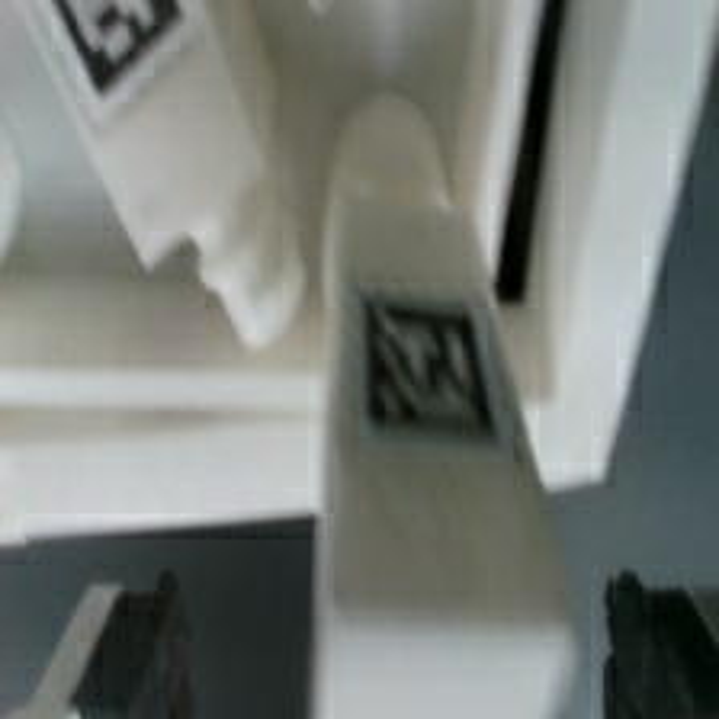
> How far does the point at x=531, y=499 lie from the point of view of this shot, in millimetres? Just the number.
79
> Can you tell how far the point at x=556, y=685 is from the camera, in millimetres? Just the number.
73
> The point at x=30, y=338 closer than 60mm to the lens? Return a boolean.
false
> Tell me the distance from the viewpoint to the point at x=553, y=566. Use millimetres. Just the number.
74
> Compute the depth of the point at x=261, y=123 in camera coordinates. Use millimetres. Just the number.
112
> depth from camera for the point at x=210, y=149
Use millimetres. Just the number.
106
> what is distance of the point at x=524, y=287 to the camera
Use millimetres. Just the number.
160
